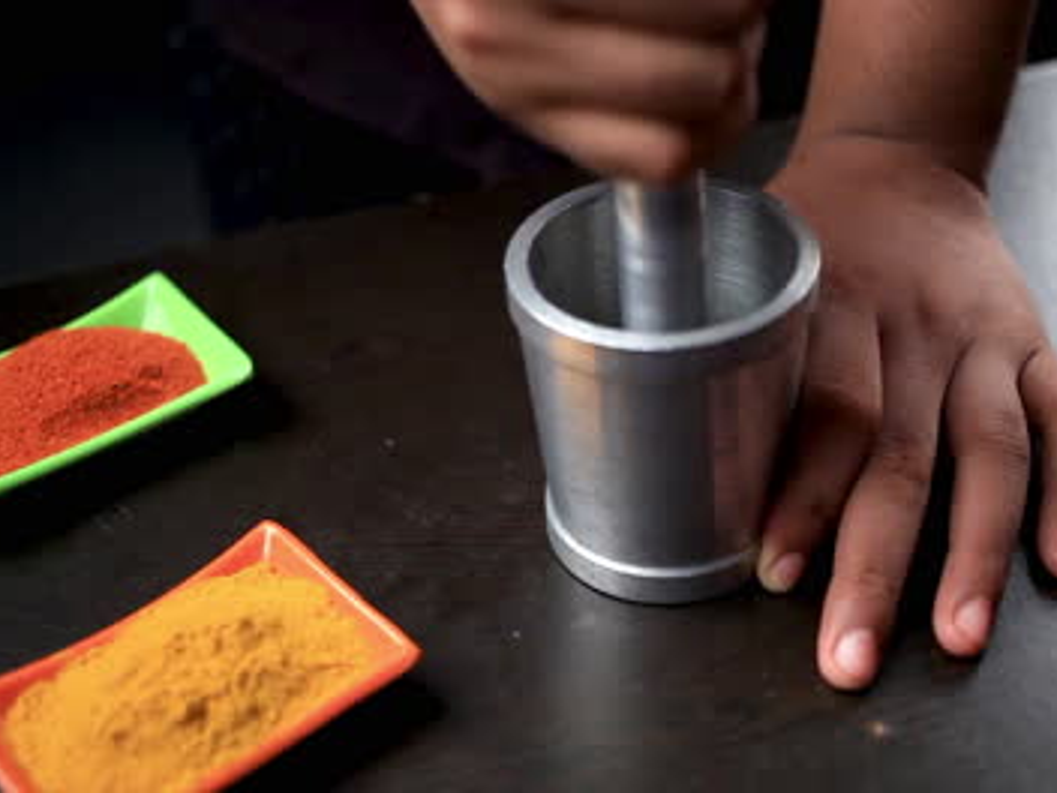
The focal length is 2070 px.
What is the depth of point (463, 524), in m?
0.596
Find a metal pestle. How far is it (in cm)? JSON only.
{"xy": [662, 253], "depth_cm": 52.7}
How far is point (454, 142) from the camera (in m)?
0.834
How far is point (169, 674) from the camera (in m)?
0.534
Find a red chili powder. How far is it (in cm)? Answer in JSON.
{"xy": [61, 394], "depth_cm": 62.0}
